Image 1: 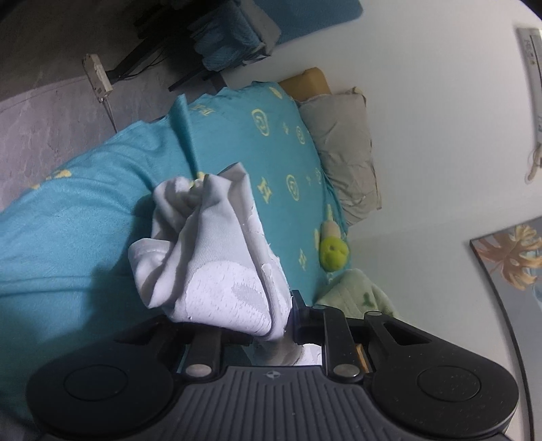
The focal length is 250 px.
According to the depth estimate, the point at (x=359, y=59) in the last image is 987 millimeters from the camera.
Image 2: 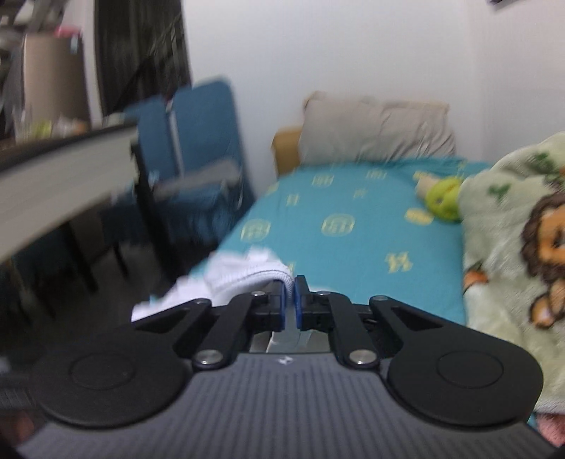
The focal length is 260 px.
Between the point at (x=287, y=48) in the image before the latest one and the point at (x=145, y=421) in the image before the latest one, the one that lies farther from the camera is the point at (x=287, y=48) in the image before the latest one.
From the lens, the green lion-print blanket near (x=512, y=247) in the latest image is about 257 millimeters away.
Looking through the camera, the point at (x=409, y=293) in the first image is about 1149 millimeters away.
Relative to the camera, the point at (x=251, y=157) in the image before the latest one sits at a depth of 484 millimeters.
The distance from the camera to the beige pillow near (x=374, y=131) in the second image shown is 988 millimeters.
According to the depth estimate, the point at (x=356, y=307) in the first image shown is 608 millimeters from the camera.
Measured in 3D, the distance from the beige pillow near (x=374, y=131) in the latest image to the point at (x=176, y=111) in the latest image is 1031 millimeters.
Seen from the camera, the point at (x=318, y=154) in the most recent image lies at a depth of 1086 millimeters.
